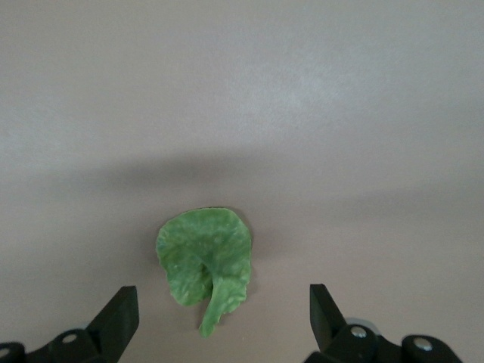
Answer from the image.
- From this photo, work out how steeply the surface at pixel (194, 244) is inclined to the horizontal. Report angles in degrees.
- 7 deg
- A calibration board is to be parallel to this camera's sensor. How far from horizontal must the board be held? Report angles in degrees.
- 10 deg
